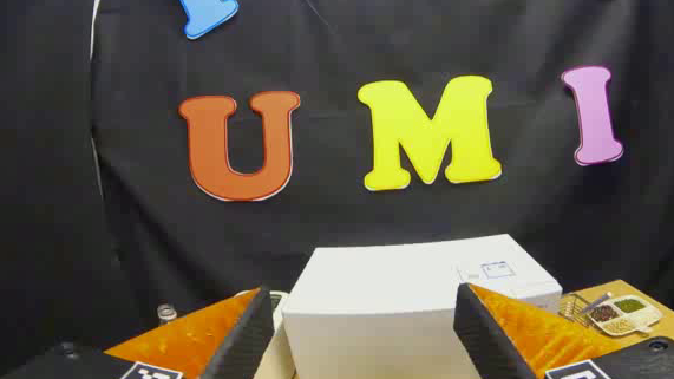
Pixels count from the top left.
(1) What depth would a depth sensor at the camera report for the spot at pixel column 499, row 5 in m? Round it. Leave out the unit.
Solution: 0.81
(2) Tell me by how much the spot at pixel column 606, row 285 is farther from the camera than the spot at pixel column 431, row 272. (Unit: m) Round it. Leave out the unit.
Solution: 0.19
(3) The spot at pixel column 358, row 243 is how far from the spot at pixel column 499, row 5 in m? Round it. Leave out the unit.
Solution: 0.79
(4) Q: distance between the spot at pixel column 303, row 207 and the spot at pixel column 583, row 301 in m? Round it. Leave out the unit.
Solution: 0.71
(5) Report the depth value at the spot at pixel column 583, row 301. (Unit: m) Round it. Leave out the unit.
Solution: 0.69
